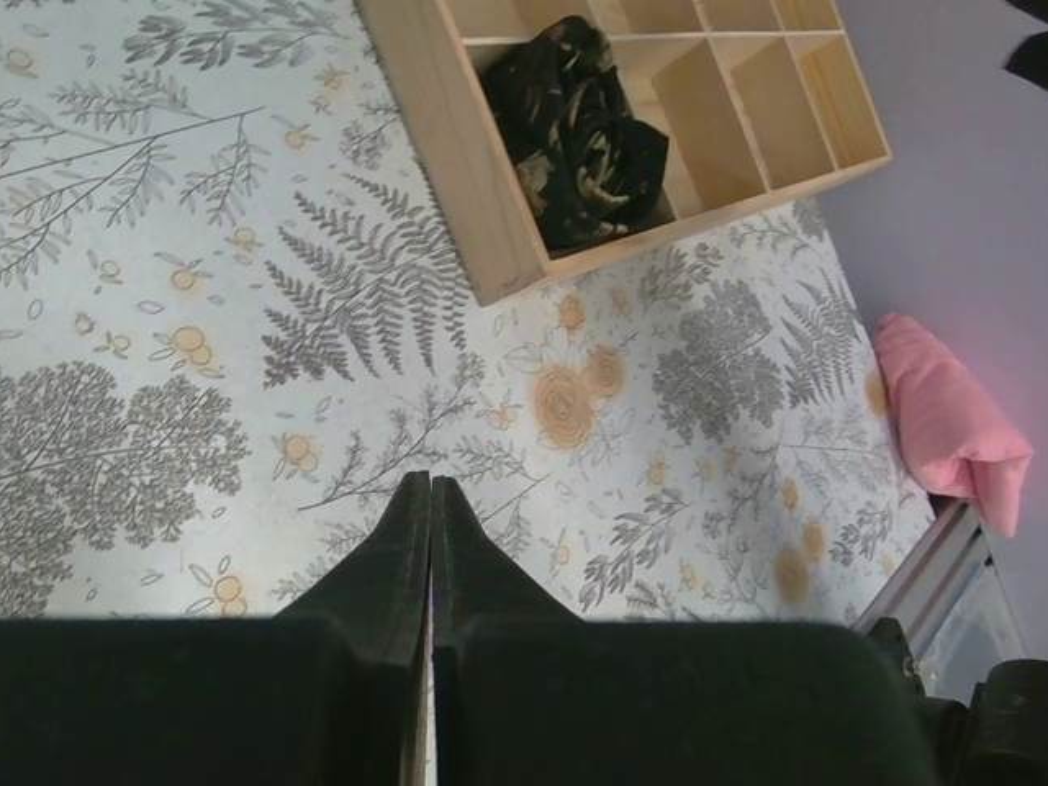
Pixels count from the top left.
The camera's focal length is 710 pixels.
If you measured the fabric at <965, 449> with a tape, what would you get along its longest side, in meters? 0.182 metres
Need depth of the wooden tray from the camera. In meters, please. 0.518 metres
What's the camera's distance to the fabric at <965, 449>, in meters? 0.542 metres
